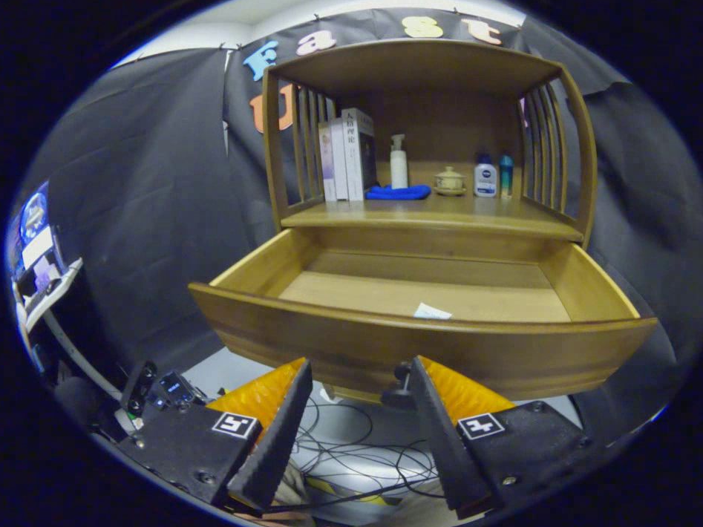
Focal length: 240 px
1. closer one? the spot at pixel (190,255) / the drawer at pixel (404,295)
the drawer at pixel (404,295)
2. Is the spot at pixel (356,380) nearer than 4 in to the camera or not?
no
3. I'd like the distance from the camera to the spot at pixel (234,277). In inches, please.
11.7 in
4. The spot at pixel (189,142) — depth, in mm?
747 mm
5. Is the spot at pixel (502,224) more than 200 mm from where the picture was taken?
yes
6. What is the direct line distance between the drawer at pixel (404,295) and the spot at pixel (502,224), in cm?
20.6 cm
